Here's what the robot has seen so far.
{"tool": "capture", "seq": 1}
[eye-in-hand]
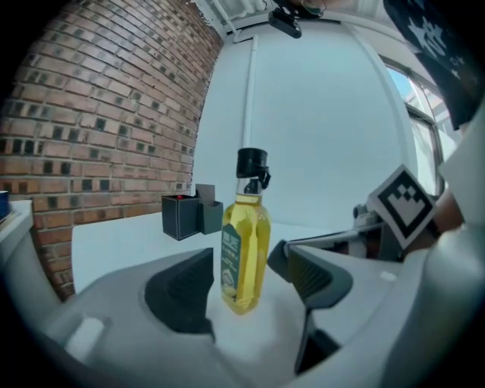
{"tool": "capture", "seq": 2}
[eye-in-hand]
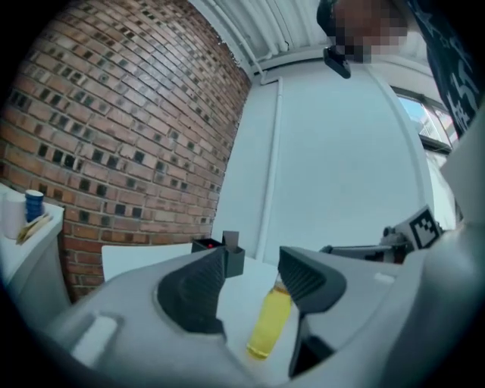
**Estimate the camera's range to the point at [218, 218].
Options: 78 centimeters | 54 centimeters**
78 centimeters

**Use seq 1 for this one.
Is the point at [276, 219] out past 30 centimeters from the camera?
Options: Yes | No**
Yes

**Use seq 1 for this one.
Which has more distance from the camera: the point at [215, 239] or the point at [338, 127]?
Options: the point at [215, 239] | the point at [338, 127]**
the point at [338, 127]

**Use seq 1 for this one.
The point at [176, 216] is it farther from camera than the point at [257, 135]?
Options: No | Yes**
No

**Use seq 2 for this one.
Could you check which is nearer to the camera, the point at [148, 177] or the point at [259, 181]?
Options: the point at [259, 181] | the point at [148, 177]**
the point at [148, 177]

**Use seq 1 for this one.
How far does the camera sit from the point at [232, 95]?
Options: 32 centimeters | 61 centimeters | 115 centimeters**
61 centimeters

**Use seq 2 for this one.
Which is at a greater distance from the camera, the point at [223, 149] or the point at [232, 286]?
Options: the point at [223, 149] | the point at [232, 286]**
the point at [223, 149]

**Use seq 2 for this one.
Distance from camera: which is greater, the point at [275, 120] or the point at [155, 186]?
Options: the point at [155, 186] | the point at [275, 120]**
the point at [275, 120]

